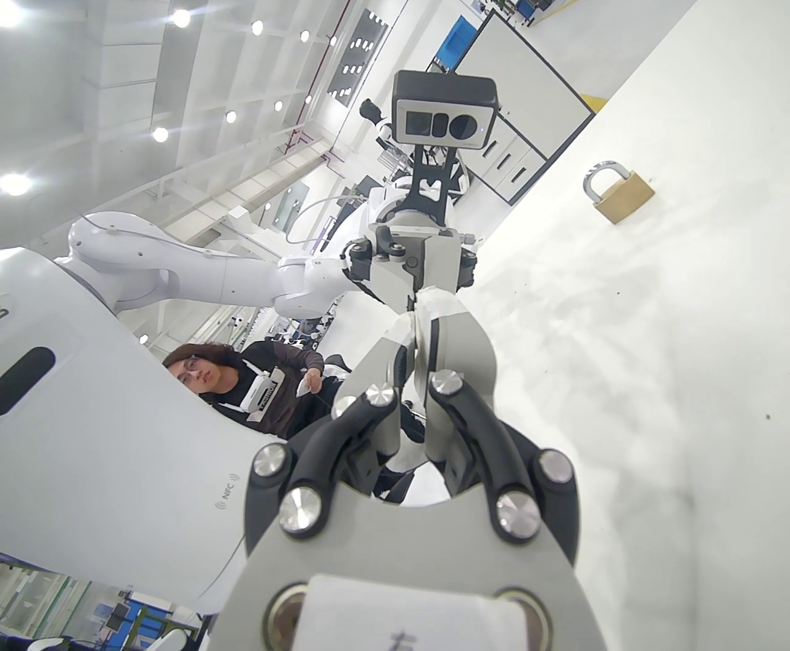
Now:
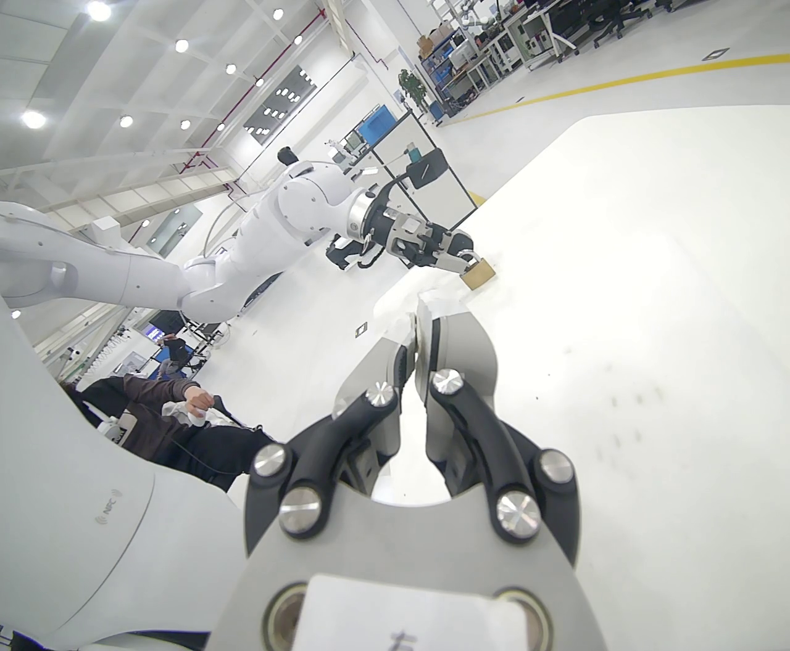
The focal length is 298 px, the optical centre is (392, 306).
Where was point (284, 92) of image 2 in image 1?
[357, 43]
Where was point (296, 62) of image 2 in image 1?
[363, 6]
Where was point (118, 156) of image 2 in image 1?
[232, 152]
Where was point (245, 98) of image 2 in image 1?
[324, 62]
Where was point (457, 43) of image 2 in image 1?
out of view
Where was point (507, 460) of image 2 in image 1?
on the gripper
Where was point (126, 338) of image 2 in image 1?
[269, 309]
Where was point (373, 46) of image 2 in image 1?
out of view
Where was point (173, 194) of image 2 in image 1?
[283, 175]
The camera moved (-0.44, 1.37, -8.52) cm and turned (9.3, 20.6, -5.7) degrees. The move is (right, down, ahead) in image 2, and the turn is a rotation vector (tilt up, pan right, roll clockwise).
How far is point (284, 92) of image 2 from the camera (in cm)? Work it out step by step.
In image 1: (357, 43)
Lens distortion: too large to triangulate
Depth by eye ≈ 568.6 cm
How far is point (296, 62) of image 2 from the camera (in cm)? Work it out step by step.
In image 1: (363, 6)
Lens distortion: too large to triangulate
Depth by eye ≈ 550.4 cm
